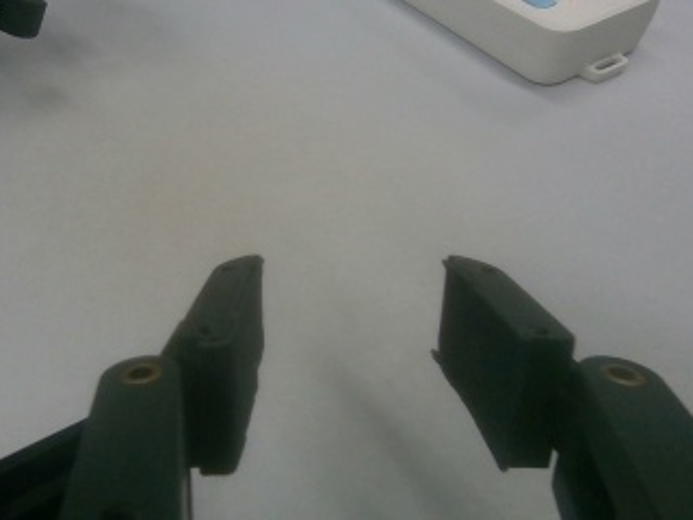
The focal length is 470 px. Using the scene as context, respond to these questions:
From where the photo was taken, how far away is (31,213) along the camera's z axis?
198 mm

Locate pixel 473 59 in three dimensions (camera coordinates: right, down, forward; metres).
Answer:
(0.067, -0.108, 0.257)

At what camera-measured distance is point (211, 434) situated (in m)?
0.071

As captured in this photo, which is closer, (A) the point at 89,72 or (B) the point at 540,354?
(B) the point at 540,354

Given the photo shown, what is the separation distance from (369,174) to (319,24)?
0.136 metres

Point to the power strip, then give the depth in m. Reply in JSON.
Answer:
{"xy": [548, 35], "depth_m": 0.221}

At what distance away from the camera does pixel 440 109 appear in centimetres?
23.3

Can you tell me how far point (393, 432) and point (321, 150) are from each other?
0.426ft

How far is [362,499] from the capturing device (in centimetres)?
13.0

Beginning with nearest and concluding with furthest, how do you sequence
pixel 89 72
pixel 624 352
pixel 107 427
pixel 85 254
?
pixel 107 427 → pixel 624 352 → pixel 85 254 → pixel 89 72

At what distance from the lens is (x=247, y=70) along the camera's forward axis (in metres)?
0.261

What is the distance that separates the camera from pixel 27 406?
14.6 centimetres

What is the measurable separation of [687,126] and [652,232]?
0.232 feet

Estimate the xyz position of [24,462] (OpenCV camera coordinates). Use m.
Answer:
(-0.041, 0.026, 0.057)

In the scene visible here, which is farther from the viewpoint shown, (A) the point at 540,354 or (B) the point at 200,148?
(B) the point at 200,148

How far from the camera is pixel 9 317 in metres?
0.166

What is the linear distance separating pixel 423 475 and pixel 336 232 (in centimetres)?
9.3

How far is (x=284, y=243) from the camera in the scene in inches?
7.27
